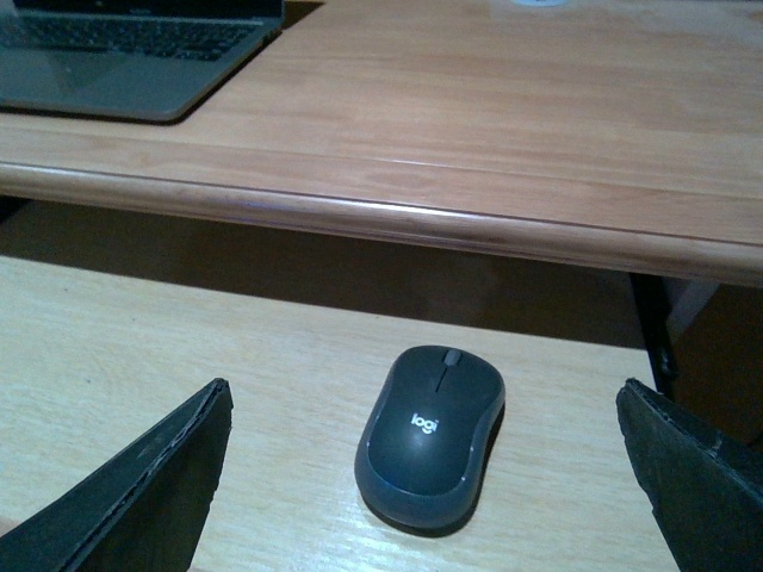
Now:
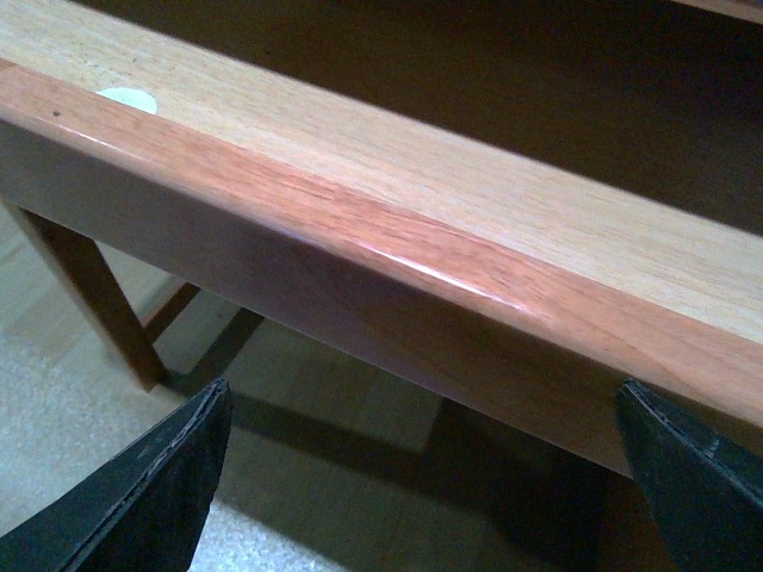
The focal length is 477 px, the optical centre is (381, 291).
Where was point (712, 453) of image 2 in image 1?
on the gripper
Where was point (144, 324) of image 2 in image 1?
hidden
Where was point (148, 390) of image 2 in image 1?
hidden
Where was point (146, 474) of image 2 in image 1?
on the gripper
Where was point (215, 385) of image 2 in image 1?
on the gripper
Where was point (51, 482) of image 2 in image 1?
out of view
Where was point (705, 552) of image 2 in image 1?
on the gripper
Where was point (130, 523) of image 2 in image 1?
on the gripper
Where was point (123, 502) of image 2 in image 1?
on the gripper
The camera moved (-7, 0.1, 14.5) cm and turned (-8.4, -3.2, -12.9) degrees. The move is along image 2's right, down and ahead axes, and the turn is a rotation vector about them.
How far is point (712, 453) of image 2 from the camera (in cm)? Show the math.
Same point in image 1: it moves with the camera, so can't triangulate
Depth by eye ≈ 7.6 cm
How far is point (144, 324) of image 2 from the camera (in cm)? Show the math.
Same point in image 1: hidden, so can't triangulate
Depth by eye ≈ 77.4 cm
